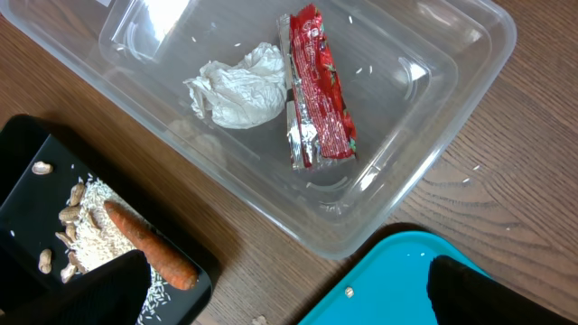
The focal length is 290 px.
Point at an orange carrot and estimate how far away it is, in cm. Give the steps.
Pixel: (175, 269)
Edges: (107, 201), (193, 287)
Apparent size = √((193 - 107)² + (287 - 201)²) = 122 px
Physical size ≈ 13.1 cm
Depth = focal length · physical size / apparent size = 290 · 13.1 / 122 = 31.1 cm
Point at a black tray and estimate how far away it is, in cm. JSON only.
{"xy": [34, 194], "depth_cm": 33.2}
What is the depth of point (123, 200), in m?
0.291
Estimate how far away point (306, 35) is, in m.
0.237
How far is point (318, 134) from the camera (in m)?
0.242
